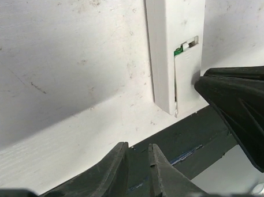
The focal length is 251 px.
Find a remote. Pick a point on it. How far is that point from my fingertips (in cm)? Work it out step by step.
Where the fingertips would meet: pixel (138, 147), depth ≈ 14.9 cm
Remote: pixel (175, 29), depth ≈ 15.6 cm
Forward = object depth - fingertip depth = 15.6 - 14.9 = 0.7 cm
Right of the fingertips ≈ 2.3 cm
Down from the fingertips ≈ -7.3 cm
Distance = sqrt(forward^2 + right^2 + down^2) = sqrt(0.7^2 + 2.3^2 + (-7.3)^2) = 7.7 cm
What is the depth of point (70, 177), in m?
0.20
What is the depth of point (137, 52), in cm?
17.4
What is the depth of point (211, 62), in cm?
24.1
